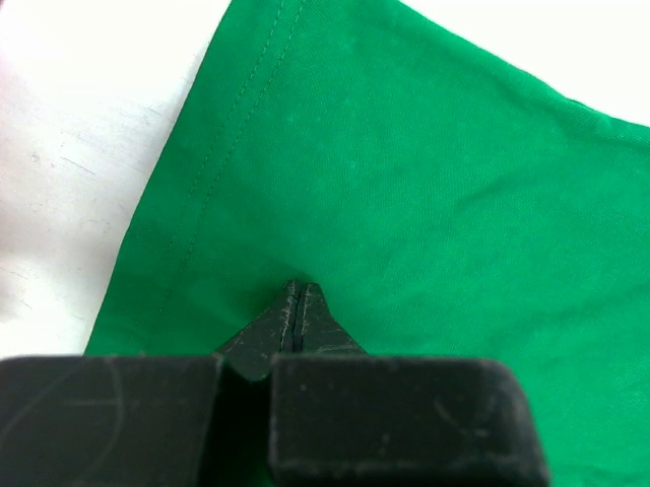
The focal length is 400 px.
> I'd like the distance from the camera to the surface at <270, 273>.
roughly 0.145 metres
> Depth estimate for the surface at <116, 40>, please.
roughly 0.127 metres
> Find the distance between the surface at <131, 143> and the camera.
roughly 0.134 metres
